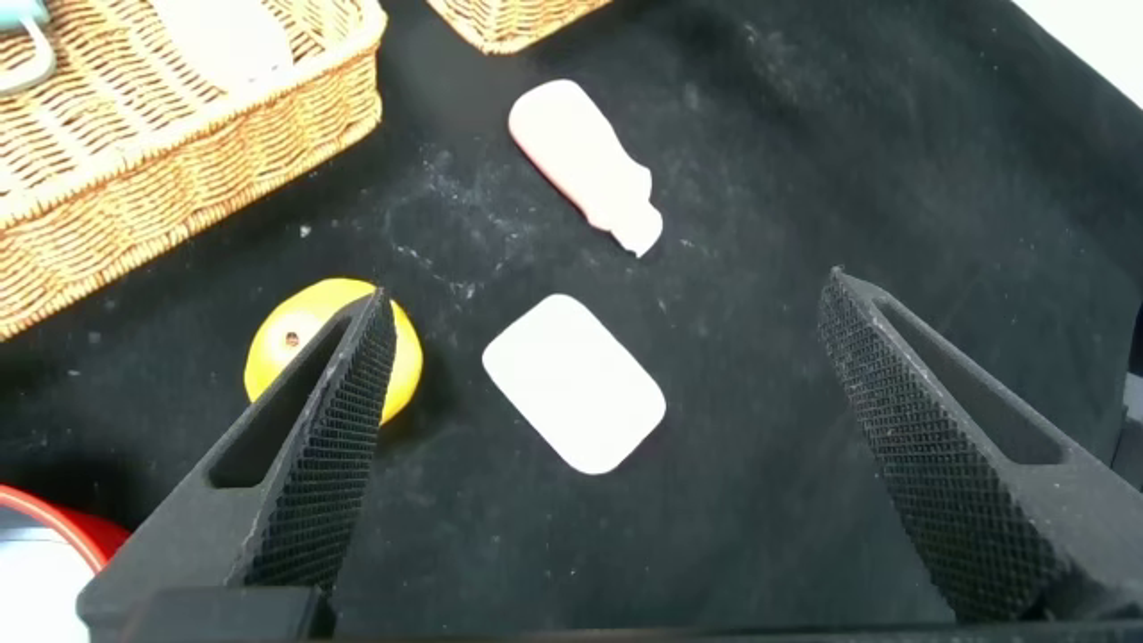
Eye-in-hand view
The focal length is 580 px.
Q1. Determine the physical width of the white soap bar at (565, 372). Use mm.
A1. 87 mm

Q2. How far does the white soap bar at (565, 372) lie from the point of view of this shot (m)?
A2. 0.292 m

